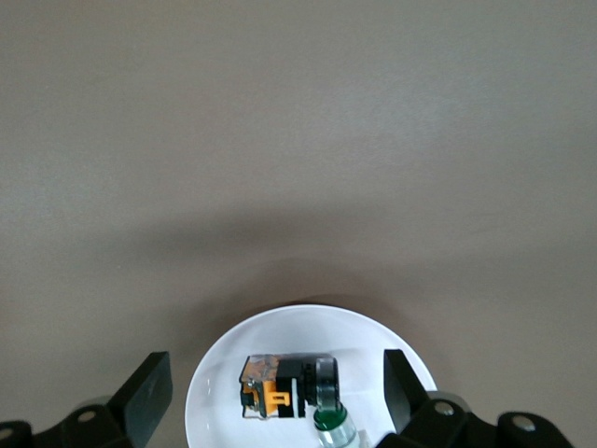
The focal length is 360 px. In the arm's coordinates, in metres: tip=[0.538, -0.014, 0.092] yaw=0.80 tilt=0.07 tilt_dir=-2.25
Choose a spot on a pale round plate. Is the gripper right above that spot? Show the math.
Pale round plate: at (299, 329)
Going straight down, the gripper lands at: (294, 290)
Offset right in the picture ≈ 0.005 m
Offset up in the picture ≈ -0.026 m
Picture right, in the arm's axes = (cos(yaw), sin(yaw)) = (cos(0.80), sin(0.80)) = (0.697, 0.717)
Picture up, in the arm's axes = (-sin(yaw), cos(yaw)) = (-0.717, 0.697)
Move = offset right × picture right + offset up × picture up = 0.005 × (0.697, 0.717) + (-0.026) × (-0.717, 0.697) = (0.022, -0.015) m
Goal = tip + move = (0.538, -0.014) + (0.022, -0.015) = (0.560, -0.029) m
Length of the move = √(0.022² + (-0.015)²) = 0.027 m
Lined up (within 0.02 m)? 0.027 ≥ 0.02, so no
